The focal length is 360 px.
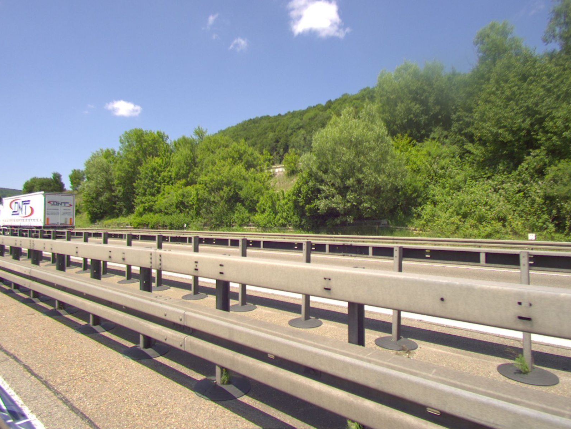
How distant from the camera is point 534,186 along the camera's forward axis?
20.9 meters

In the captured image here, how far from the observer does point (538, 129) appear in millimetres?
21297

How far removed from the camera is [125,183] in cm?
4931

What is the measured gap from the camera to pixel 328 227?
2648 cm

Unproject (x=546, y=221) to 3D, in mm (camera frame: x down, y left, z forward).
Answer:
(342, -14053, 19614)

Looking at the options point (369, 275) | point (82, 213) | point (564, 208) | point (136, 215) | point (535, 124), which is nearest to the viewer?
point (369, 275)

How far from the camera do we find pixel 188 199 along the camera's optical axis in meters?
37.9

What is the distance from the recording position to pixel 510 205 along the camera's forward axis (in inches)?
841

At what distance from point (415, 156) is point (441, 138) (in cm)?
611

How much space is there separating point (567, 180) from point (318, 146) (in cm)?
1426

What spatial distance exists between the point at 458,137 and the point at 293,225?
14.0 m

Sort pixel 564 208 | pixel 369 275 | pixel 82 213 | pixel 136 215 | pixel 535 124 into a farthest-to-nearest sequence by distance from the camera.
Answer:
1. pixel 136 215
2. pixel 82 213
3. pixel 535 124
4. pixel 564 208
5. pixel 369 275

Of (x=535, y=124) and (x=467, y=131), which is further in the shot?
(x=467, y=131)

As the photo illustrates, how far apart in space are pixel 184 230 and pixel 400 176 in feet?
61.5

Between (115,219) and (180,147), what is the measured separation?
1391 centimetres

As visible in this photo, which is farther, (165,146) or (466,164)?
(165,146)

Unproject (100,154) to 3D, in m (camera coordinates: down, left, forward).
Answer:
(-9.79, 31.02, 58.69)

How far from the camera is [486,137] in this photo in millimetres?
24650

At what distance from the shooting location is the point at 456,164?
27083 mm

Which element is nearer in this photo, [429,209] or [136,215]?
[429,209]

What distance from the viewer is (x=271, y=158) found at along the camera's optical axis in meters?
46.6

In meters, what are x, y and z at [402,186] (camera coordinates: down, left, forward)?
(-1.89, -8.09, 24.98)

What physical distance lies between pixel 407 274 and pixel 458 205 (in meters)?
14.8
